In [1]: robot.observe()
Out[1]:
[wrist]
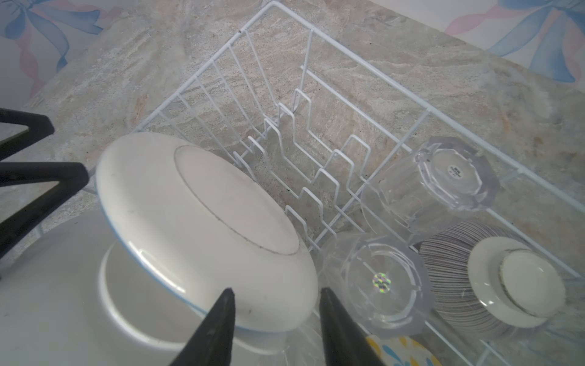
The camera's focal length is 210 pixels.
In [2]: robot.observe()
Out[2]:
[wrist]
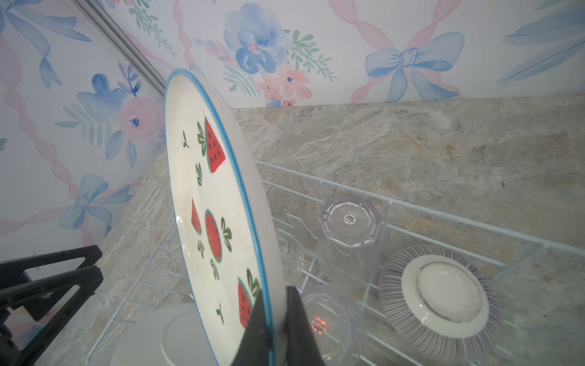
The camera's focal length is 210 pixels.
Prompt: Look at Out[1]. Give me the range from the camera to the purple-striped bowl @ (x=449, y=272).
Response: Relative to the camera, the purple-striped bowl @ (x=449, y=272) sits at a depth of 19.2cm.

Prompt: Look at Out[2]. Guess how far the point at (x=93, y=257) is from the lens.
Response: Measured from the camera, the point at (x=93, y=257) is 24.6cm away.

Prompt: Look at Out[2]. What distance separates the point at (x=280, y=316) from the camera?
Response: The range from the camera to the point at (x=280, y=316) is 7.4cm.

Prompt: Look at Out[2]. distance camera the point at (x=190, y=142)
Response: The z-distance from the camera to the point at (x=190, y=142) is 16.8cm.

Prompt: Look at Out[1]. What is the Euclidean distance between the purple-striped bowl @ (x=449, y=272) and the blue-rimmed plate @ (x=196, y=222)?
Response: The Euclidean distance from the purple-striped bowl @ (x=449, y=272) to the blue-rimmed plate @ (x=196, y=222) measures 22.9cm.

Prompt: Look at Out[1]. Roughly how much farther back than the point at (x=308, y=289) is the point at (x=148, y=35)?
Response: How much farther the point at (x=148, y=35) is than the point at (x=308, y=289) from the camera: 25.8cm.

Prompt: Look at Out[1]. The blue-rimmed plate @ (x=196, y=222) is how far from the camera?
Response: Relative to the camera, the blue-rimmed plate @ (x=196, y=222) sits at a depth of 12.0cm.

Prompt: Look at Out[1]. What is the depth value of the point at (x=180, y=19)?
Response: The estimated depth of the point at (x=180, y=19) from the camera is 40.7cm.

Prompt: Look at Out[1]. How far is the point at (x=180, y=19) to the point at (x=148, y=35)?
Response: In the real scene, the point at (x=180, y=19) and the point at (x=148, y=35) are separated by 7.0cm, point to point.

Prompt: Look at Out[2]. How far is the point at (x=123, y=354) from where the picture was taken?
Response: The camera sees the point at (x=123, y=354) at a depth of 21.7cm.

